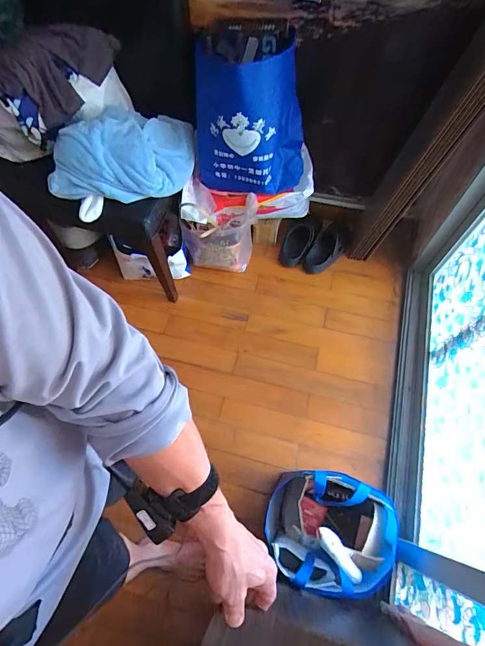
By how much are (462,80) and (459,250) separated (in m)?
0.500

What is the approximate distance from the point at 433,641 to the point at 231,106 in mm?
1238

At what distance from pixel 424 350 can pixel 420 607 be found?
0.788 m

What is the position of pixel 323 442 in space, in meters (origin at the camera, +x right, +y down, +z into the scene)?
(0.283, 0.419, 1.272)

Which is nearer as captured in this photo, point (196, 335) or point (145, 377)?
point (145, 377)

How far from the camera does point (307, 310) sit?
4.853 feet

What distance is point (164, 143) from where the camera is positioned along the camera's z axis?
1137 millimetres

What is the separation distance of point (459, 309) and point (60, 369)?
3.982ft

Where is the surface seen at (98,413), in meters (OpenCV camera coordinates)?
(-0.124, 0.077, 0.313)

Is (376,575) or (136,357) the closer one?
(136,357)

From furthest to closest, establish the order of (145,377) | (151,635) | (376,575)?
(151,635) → (376,575) → (145,377)

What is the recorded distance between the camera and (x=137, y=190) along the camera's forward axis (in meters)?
1.071

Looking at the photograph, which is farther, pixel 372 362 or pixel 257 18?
pixel 372 362

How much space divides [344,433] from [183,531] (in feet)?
2.053

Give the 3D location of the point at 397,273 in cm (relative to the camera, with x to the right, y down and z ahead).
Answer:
(65.6, -20.8, 154.0)

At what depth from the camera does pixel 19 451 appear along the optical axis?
29.6cm

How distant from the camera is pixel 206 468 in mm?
397

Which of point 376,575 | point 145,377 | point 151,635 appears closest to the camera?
point 145,377

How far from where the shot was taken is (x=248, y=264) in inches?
60.01

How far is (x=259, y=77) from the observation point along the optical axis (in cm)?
89.3

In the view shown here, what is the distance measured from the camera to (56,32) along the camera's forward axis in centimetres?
103.3

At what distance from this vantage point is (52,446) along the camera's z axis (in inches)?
13.26

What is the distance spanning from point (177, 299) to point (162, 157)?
1.859 ft
